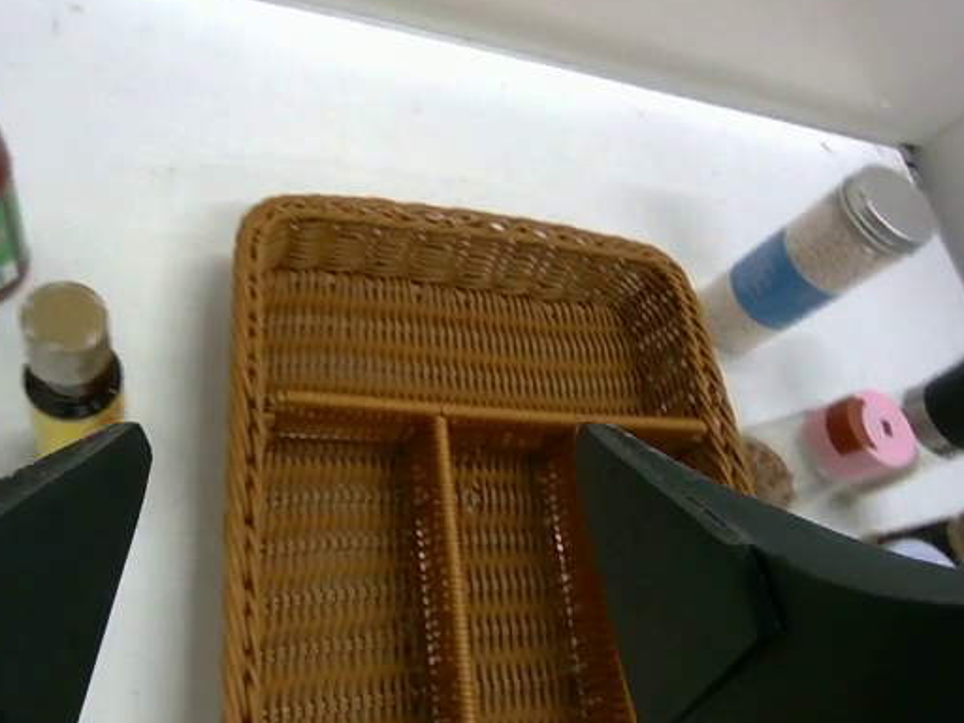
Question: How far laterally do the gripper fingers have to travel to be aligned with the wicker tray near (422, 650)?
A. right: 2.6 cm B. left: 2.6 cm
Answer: A.

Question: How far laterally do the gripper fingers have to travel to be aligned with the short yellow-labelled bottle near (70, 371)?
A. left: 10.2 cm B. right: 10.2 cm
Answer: A.

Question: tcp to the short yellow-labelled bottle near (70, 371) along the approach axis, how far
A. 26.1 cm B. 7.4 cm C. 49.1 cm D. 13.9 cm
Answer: B.

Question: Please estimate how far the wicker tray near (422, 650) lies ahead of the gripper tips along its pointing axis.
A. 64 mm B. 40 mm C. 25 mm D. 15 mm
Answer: B.

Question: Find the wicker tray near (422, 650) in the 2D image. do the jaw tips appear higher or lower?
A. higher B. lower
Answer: A.

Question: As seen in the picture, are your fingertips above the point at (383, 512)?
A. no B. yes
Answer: B.

